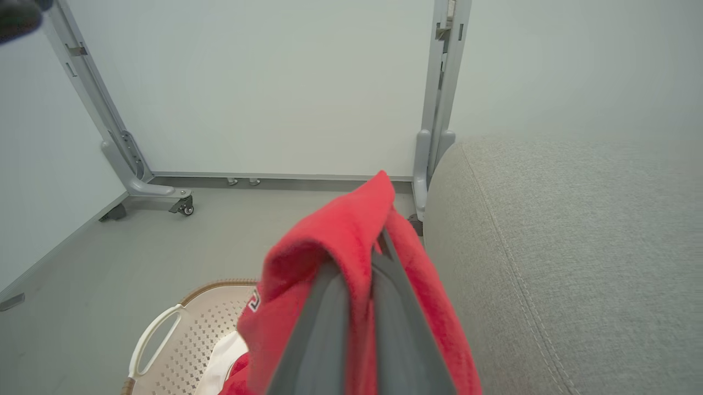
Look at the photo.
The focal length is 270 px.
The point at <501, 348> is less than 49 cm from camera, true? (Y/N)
Y.

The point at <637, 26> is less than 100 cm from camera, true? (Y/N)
Y.

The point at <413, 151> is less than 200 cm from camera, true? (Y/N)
Y.

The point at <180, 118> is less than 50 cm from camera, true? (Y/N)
N.

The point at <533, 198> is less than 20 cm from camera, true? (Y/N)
N.

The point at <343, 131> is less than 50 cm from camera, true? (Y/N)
N.

